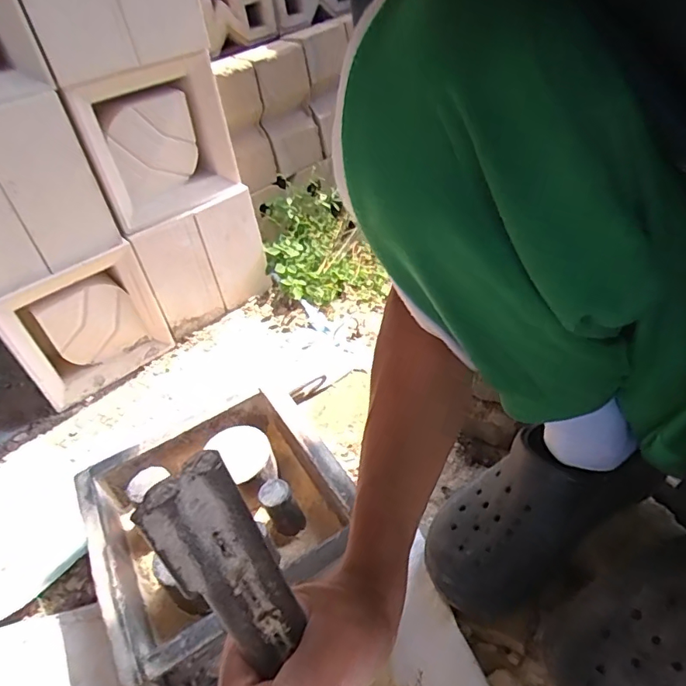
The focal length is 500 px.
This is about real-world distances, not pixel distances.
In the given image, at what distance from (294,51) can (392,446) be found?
787mm

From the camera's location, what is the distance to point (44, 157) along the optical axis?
761 millimetres

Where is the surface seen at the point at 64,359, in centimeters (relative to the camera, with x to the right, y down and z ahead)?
(-41.1, 2.5, 73.5)

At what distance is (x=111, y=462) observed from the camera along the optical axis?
537 millimetres

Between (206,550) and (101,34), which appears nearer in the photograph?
(206,550)

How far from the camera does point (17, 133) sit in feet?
2.278

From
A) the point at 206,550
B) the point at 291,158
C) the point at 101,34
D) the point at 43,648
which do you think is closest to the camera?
the point at 206,550

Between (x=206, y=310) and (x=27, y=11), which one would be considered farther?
(x=206, y=310)

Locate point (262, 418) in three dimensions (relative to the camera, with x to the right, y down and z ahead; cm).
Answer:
(-9.7, 9.1, 60.1)

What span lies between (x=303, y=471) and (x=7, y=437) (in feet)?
1.486

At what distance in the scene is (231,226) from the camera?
0.839m

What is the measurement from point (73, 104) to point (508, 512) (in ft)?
2.300

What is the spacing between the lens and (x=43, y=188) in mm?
750

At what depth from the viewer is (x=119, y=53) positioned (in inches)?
25.09

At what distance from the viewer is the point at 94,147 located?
0.678m

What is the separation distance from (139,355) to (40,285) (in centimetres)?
21.2

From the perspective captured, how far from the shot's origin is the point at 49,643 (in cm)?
52.8

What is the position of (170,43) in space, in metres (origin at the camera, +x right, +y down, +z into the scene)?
(-0.230, -0.398, 0.665)

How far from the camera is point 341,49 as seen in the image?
907 mm

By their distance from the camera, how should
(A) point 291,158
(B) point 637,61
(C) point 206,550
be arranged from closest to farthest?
1. (B) point 637,61
2. (C) point 206,550
3. (A) point 291,158

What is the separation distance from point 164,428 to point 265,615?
566 millimetres

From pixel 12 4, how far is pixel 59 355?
433mm

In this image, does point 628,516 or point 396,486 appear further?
point 628,516
